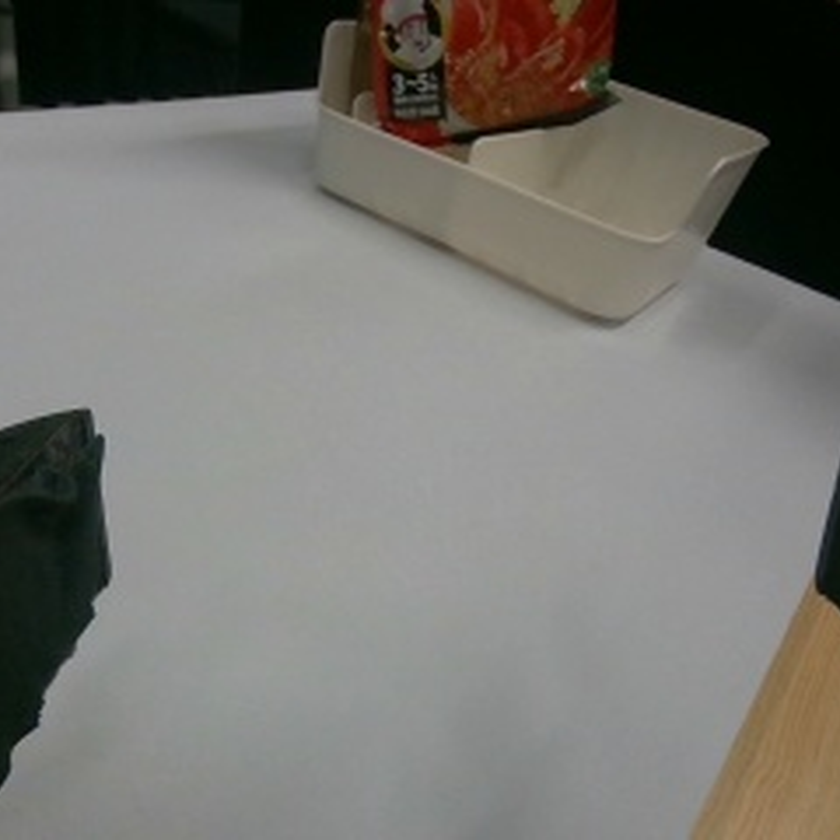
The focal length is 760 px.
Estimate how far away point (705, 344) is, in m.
0.408
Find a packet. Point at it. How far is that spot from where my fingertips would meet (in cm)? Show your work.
Where the fingertips would meet: pixel (456, 471), depth ≈ 11.4 cm
Packet: pixel (488, 64), depth ≈ 40.5 cm
Forward = object depth - fingertip depth = 40.5 - 11.4 = 29.1 cm
Right of the fingertips ≈ 4.2 cm
Down from the fingertips ≈ -19.8 cm
Total distance = √(forward² + right² + down²) = √(29.1² + 4.2² + (-19.8)²) = 35.4 cm
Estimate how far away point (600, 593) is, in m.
0.241
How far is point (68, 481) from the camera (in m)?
0.080
